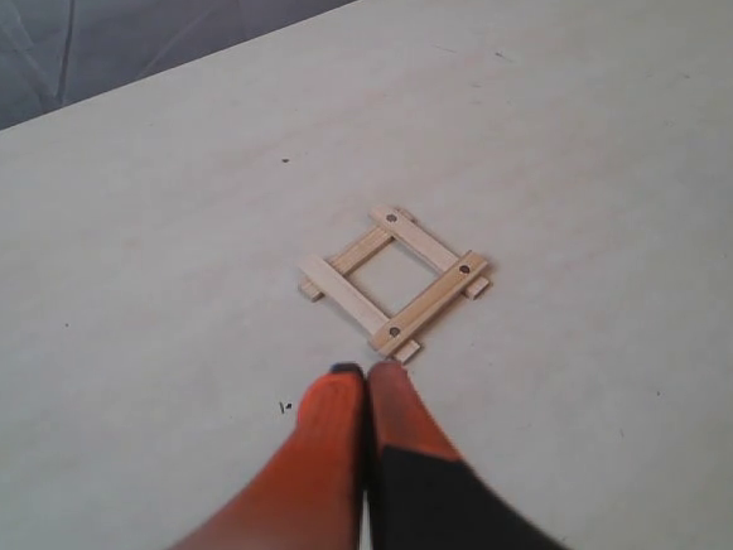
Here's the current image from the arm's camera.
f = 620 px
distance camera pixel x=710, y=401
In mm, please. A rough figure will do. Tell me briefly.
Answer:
411 mm, roughly.
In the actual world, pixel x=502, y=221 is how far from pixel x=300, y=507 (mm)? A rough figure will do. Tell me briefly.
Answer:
~456 mm
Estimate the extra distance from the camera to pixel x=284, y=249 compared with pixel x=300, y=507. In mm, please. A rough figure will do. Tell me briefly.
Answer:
422 mm farther.
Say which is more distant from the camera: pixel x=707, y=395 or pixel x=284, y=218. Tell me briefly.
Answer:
It would be pixel x=284, y=218.
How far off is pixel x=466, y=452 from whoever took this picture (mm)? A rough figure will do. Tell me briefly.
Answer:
Maybe 395 mm.
